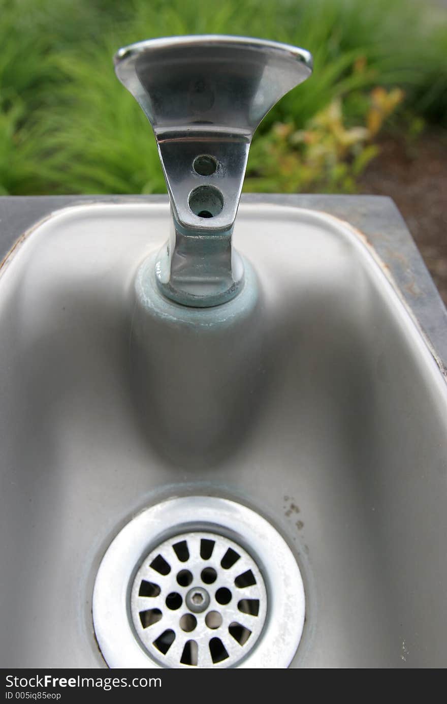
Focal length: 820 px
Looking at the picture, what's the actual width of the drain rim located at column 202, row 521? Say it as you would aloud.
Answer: seven centimetres
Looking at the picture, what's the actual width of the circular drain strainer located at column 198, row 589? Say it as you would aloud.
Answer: seven centimetres
